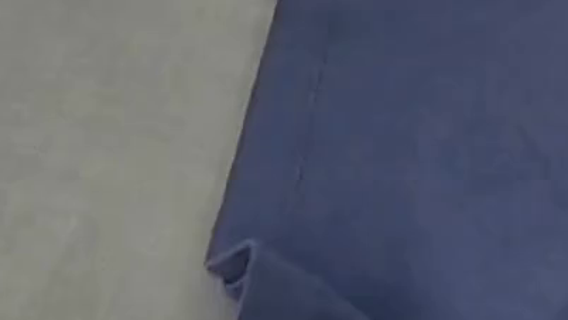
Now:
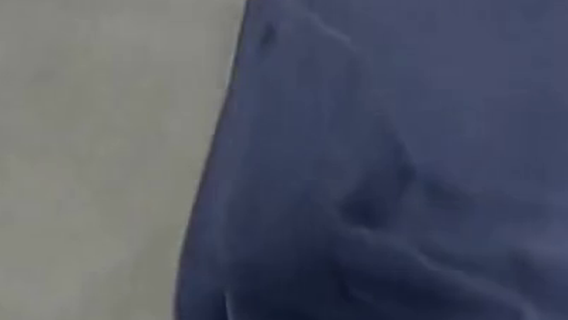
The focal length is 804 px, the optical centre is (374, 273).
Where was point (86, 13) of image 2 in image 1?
out of view
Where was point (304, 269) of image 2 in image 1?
out of view
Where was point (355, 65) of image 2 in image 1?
out of view
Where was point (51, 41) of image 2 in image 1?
out of view
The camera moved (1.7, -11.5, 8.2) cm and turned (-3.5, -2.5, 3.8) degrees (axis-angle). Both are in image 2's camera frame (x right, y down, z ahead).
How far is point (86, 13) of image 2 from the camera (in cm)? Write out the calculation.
Same point in image 1: out of view, so can't triangulate
Depth ≈ 22.6 cm
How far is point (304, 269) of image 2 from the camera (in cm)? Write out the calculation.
Same point in image 1: out of view, so can't triangulate
Depth ≈ 18.2 cm
